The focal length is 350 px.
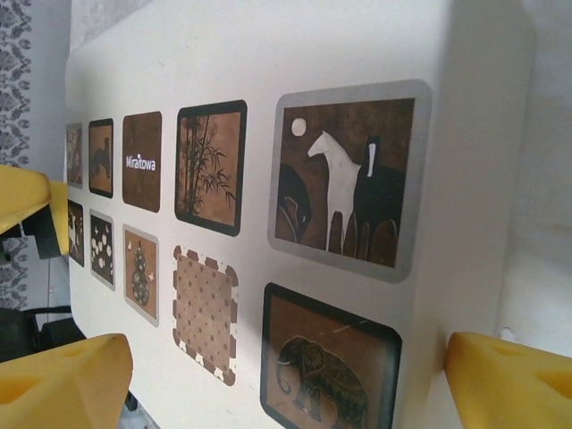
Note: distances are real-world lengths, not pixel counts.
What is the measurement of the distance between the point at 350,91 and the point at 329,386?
7.3cm

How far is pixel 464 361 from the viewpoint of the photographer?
0.085 m

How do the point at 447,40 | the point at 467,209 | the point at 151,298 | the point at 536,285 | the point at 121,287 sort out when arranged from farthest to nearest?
1. the point at 121,287
2. the point at 151,298
3. the point at 536,285
4. the point at 467,209
5. the point at 447,40

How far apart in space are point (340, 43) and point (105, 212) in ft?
0.537

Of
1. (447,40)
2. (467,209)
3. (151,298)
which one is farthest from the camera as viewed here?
(151,298)

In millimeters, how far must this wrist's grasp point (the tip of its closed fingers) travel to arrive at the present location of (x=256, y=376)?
23

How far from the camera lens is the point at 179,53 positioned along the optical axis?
13.2 centimetres

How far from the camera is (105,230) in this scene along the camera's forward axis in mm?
195

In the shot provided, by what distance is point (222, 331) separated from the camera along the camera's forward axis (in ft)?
0.396

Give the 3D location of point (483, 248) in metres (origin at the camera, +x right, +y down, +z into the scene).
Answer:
(0.058, 0.009, 0.103)

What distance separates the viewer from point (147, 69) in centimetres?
15.0

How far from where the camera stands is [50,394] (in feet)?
0.208

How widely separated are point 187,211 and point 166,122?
38mm

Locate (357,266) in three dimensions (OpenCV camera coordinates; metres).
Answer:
(0.017, 0.011, 0.082)

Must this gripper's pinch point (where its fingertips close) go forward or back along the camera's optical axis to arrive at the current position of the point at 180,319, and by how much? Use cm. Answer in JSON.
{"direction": "forward", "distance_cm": 4.7}

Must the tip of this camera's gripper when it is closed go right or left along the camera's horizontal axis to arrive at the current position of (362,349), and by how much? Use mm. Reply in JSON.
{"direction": "right", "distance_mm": 17}

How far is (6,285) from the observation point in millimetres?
619

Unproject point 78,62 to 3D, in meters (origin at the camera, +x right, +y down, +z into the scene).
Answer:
(-0.127, -0.096, 0.213)

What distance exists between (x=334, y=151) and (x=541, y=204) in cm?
8.5

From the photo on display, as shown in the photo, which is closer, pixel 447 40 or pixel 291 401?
pixel 447 40

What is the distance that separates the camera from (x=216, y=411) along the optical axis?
0.409 feet

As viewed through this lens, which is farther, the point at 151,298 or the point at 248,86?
the point at 151,298

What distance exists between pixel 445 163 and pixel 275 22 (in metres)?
0.060

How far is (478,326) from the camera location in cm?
11.0

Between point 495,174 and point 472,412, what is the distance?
6.4cm

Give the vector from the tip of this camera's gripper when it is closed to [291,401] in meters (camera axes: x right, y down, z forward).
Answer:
(0.001, 0.017, 0.005)
